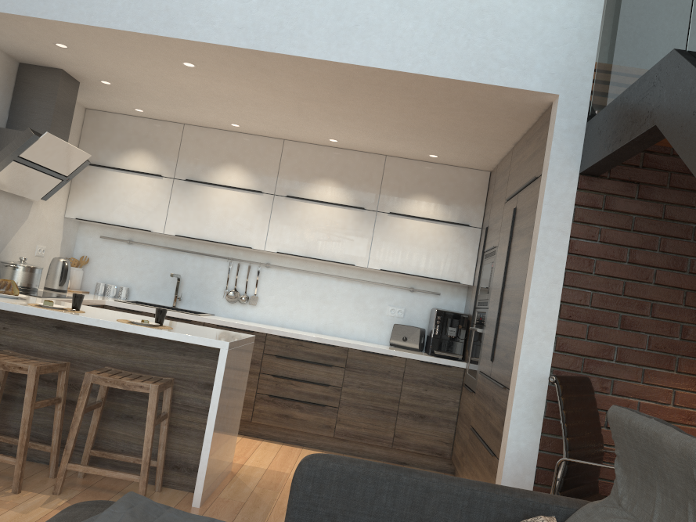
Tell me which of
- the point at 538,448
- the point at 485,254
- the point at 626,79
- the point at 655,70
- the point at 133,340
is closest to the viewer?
the point at 655,70

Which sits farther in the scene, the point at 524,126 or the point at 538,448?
the point at 524,126

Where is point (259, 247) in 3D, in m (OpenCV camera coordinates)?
(-0.73, -0.11, 5.71)

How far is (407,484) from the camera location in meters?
2.23

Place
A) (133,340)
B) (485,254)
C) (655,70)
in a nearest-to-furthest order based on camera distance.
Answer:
(655,70), (133,340), (485,254)

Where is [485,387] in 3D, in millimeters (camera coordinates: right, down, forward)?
(854, 791, 4367)

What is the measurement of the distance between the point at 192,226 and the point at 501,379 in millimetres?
2984

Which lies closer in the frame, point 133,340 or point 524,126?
point 133,340

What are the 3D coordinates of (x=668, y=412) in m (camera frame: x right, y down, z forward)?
(1.59, 0.75, 3.49)

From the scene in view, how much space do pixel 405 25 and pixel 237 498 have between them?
2.71 m

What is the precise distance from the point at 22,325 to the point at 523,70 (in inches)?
121

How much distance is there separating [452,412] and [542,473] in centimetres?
183

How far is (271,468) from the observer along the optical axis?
4561mm

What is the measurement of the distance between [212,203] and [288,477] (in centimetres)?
241

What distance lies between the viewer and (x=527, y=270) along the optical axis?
3691 millimetres

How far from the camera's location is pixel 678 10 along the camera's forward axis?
2687 millimetres

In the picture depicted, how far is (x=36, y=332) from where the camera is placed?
3852 millimetres

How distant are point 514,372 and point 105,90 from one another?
141 inches

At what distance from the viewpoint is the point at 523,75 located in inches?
143

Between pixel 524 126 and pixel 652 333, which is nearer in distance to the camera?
pixel 652 333

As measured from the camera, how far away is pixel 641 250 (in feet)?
11.6

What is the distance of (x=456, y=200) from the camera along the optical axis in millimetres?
5676

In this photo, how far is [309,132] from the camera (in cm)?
538
